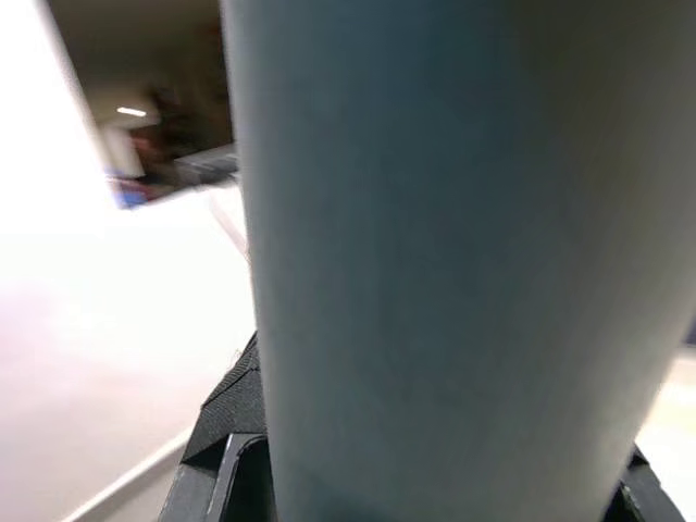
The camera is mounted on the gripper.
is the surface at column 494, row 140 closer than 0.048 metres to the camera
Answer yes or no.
Yes.
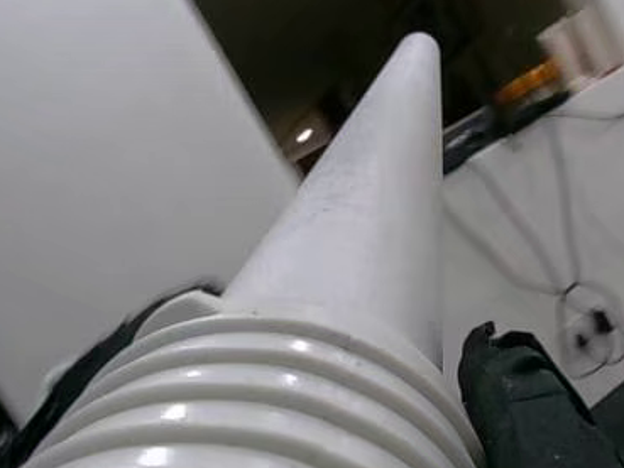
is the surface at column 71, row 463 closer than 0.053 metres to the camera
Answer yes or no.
No.
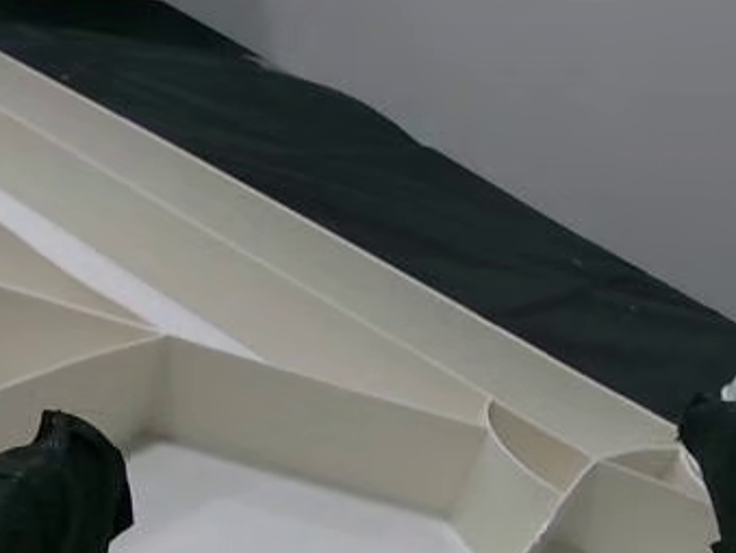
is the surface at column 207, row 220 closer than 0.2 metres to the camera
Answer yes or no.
No.
